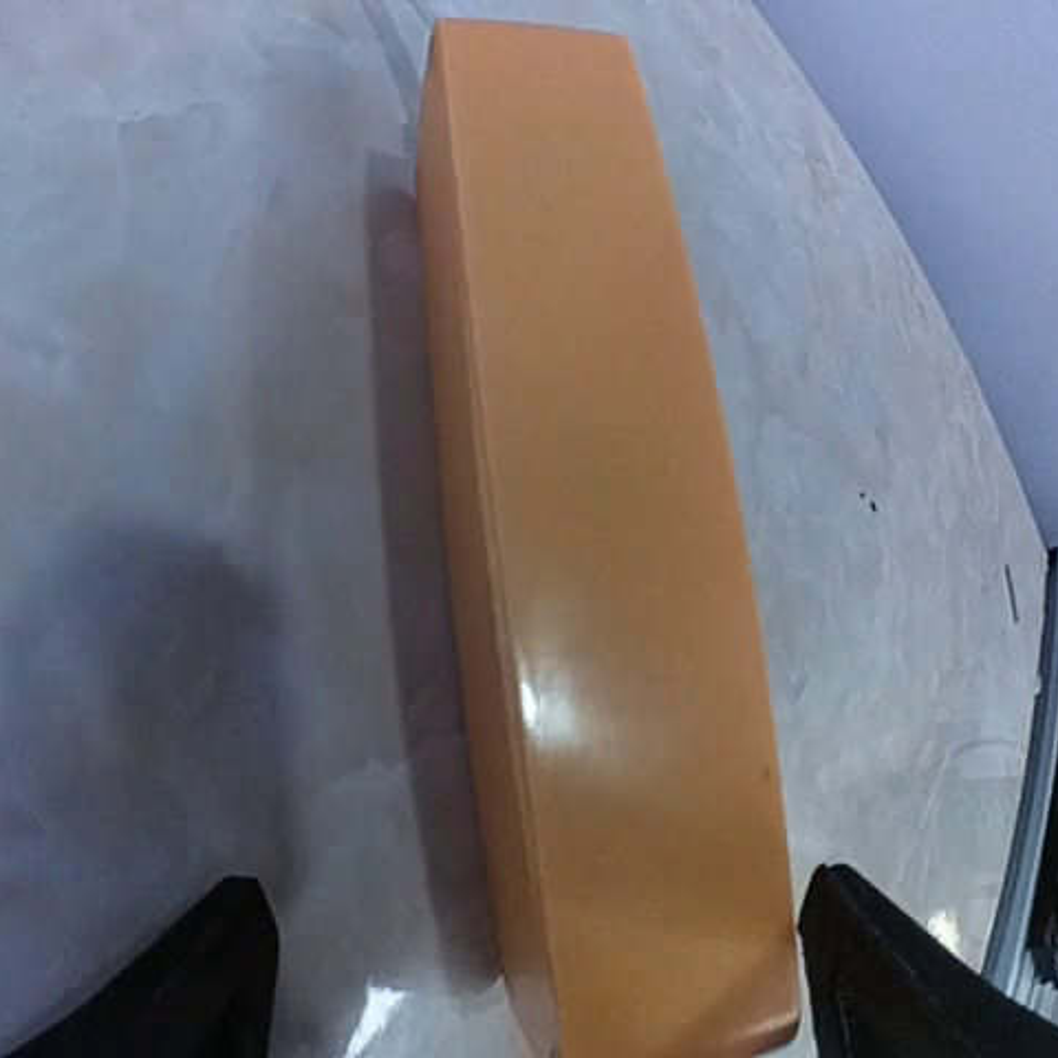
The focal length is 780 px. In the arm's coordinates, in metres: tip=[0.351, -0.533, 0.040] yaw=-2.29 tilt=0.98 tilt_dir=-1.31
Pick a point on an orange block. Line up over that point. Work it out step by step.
Orange block: pixel (622, 739)
Spot straight below the gripper: (534, 915)
Error right in the picture ≈ -0.007 m (measured in the arm's xy plane; from this camera angle, the point appears right of the landing spot)
Error up in the picture ≈ 0.023 m
Picture right, in the arm's axes = (cos(yaw), sin(yaw)) = (cos(-2.29), sin(-2.29)) = (-0.659, -0.752)
Picture up, in the arm's axes = (-sin(yaw), cos(yaw)) = (0.752, -0.659)
Move = error right · picture right + error up · picture up = -0.007 · (-0.659, -0.752) + 0.023 · (0.752, -0.659) = (0.022, -0.010) m
Goal = tip + move = (0.351, -0.533) + (0.022, -0.010) = (0.373, -0.543) m
Length of the move = √(0.022² + (-0.010)²) = 0.024 m
Lined up to begin with (within 0.02 m)? 0.024 ≥ 0.02, so no
